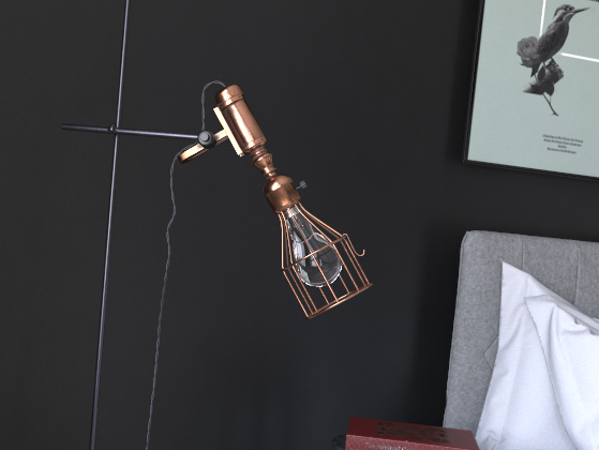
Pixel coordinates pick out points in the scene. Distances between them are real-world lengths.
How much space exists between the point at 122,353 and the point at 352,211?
88 cm

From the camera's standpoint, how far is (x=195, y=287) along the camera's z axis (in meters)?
2.92

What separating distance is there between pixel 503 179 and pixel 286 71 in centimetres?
88

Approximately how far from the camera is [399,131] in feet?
10.5

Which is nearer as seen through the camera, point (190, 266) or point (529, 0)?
point (190, 266)

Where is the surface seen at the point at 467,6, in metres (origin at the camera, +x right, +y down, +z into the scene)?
(0.56, -0.72, 3.30)

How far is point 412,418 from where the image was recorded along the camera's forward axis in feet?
10.7

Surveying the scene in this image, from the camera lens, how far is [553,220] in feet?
11.4

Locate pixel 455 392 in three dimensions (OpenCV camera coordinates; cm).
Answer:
(52, 56, 316)

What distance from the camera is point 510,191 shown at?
3397mm

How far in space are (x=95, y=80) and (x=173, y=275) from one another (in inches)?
24.4

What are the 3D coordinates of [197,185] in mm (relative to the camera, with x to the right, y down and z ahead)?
(-313, -119, 2922)

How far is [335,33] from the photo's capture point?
3.10 meters

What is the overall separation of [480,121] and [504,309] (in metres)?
0.64

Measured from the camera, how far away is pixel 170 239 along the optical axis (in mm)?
2889

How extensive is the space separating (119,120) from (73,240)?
0.64 m

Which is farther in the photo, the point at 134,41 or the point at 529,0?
the point at 529,0

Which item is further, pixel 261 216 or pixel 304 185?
pixel 261 216

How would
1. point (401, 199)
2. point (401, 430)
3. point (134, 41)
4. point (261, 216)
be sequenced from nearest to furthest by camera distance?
point (401, 430)
point (134, 41)
point (261, 216)
point (401, 199)

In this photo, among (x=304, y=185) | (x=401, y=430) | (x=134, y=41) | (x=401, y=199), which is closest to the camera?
(x=304, y=185)

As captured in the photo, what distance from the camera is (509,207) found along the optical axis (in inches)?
134

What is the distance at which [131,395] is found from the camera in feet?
9.34

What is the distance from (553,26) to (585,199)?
0.63 m
